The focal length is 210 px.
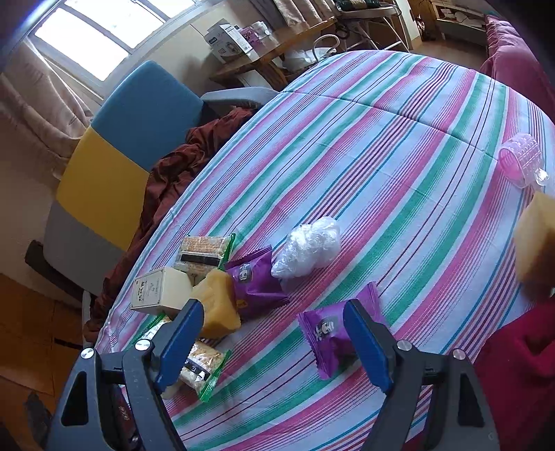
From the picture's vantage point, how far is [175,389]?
20.8cm

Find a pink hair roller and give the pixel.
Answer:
[520,160]

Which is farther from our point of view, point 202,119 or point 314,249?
point 202,119

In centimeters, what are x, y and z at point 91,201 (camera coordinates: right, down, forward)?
(-78.9, -17.4, 66.5)

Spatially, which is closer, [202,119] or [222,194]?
[222,194]

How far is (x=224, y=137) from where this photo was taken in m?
0.488

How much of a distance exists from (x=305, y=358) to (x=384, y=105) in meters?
0.316

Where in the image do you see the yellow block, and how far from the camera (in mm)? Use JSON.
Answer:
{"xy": [217, 305], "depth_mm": 180}

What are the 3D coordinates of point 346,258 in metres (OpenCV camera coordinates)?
(0.064, 0.015, 0.176)

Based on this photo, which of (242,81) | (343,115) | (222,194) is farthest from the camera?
(242,81)

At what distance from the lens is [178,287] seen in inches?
9.72

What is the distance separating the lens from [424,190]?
0.510ft

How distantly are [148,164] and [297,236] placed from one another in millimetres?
832

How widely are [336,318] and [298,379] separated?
7.2 centimetres

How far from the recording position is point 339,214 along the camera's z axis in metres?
0.198

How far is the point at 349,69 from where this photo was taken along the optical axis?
0.953 feet

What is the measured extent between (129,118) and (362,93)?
83.9cm

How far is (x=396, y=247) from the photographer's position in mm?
155

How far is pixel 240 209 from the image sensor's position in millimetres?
279
